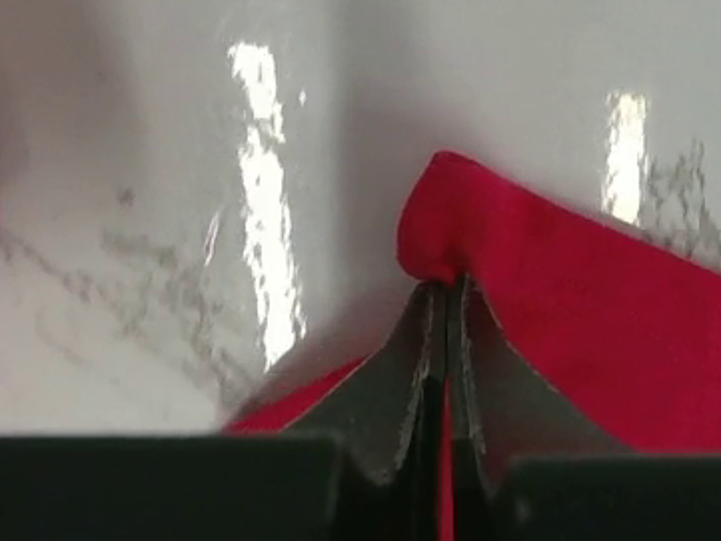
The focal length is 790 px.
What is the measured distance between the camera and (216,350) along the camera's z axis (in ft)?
0.568

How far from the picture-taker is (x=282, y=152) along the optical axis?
6.04 inches

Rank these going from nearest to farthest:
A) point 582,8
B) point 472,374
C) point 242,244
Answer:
1. point 472,374
2. point 582,8
3. point 242,244

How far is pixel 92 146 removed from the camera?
15.5 centimetres

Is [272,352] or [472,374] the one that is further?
[272,352]

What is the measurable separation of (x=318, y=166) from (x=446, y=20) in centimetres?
3.8

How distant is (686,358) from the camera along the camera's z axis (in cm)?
16.5

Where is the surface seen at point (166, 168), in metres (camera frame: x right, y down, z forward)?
(-0.037, -0.020, 0.156)

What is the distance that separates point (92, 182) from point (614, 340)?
0.363 ft

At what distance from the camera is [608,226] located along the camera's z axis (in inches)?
6.15

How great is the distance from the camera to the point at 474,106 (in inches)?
5.80

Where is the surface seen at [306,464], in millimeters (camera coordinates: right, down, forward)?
(-2, 8, 35)

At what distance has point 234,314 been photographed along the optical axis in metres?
0.169

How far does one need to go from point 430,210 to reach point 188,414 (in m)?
0.071

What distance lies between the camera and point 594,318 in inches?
6.38

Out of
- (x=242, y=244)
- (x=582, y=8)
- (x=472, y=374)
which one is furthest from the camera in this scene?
(x=242, y=244)

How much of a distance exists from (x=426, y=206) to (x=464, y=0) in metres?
0.041

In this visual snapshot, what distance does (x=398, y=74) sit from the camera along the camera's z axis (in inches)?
5.73

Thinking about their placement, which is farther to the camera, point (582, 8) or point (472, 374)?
point (582, 8)

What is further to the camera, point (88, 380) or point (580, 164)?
point (88, 380)

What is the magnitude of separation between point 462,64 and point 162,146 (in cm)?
6.0

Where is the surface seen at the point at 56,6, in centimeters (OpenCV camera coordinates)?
(-5.4, -4.8, 14.4)
